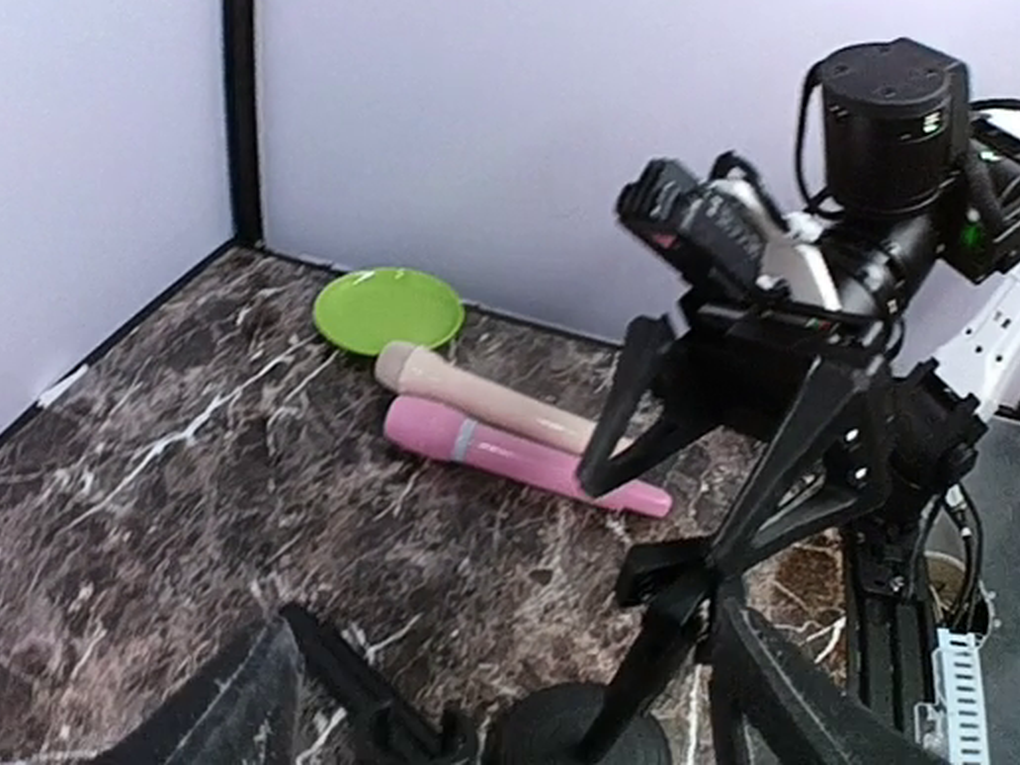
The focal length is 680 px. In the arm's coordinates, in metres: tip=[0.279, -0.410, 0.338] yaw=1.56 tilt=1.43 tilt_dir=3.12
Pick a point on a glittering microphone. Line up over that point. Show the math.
Glittering microphone: at (424, 427)
Spot straight below the gripper: below the image
Gap right in the image ≈ -0.030 m
Gap up in the image ≈ 0.342 m
Image right, in the arm's axes = (cos(yaw), sin(yaw)) = (cos(1.56), sin(1.56)) = (0.011, 1.000)
Image up, in the arm's axes = (-sin(yaw), cos(yaw)) = (-1.000, 0.011)
Move = gap right × image right + gap up × image up = -0.030 × (0.011, 1.000) + 0.342 × (-1.000, 0.011) = (-0.342, -0.026) m
New position = tip + move = (0.279, -0.410) + (-0.342, -0.026) = (-0.063, -0.436) m
Length of the move = √((-0.342)² + (-0.026)²) = 0.343 m
Lined up before moving (within 0.02 m)? 0.343 ≥ 0.02, so no
